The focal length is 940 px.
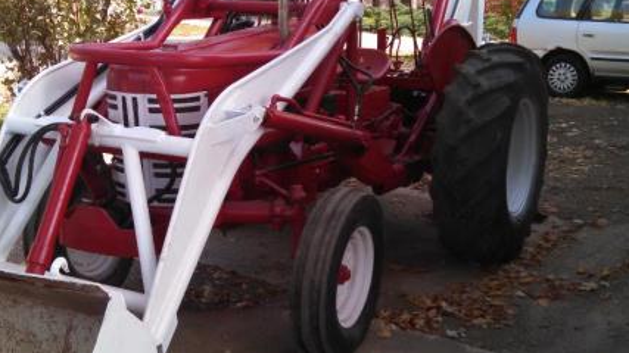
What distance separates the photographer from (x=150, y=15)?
34.7ft

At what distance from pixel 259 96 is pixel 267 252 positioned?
2.15 m

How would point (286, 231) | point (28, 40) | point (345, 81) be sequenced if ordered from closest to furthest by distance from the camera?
point (345, 81), point (286, 231), point (28, 40)

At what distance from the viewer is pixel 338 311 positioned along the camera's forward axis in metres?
4.30

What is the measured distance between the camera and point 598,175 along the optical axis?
807cm

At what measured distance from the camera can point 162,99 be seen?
395 cm

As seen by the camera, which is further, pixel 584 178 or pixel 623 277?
pixel 584 178

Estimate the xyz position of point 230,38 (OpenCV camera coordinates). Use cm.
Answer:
(-42, -69, 464)

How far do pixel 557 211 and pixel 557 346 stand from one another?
2565 mm

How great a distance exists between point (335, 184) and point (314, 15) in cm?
108

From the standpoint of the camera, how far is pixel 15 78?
1056cm

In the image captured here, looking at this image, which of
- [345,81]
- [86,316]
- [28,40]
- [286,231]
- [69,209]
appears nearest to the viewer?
[86,316]

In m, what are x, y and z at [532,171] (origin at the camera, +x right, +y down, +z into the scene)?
(1.39, -0.03, 6.01)

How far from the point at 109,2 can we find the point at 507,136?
5773 mm

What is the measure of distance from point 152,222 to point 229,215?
0.36 metres

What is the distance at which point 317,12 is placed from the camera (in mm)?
4596

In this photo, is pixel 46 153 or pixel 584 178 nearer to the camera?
pixel 46 153

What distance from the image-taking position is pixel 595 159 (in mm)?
8781

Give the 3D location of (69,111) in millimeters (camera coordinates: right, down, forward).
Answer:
(-1182, -317, 4494)

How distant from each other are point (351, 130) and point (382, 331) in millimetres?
1014

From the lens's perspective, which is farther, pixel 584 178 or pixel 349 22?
pixel 584 178

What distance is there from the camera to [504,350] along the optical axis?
4.47 meters

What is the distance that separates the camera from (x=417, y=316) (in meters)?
4.87
